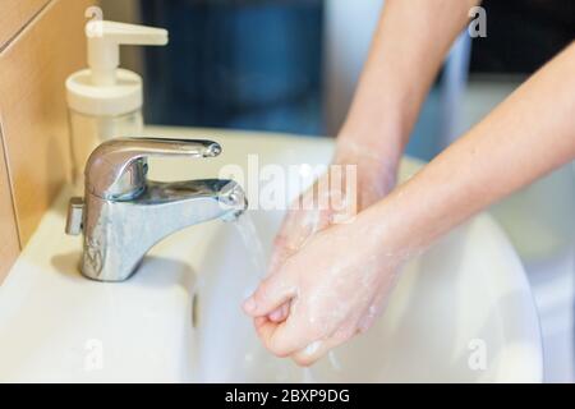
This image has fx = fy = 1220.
Estimate how far from the lens the chrome faucet seen at (142, 203) is.
Options: 103.0 cm | 72.2 cm | 146.8 cm
Answer: 103.0 cm
Estimate how far from the lens the soap dispenser pump head seen at (111, 46) is.
Options: 246.7 cm | 108.7 cm | 163.7 cm
Answer: 108.7 cm
Estimate how far from the lens the faucet lever handle seen at (132, 164) is.
Options: 47.6 cm | 100.8 cm
Answer: 100.8 cm
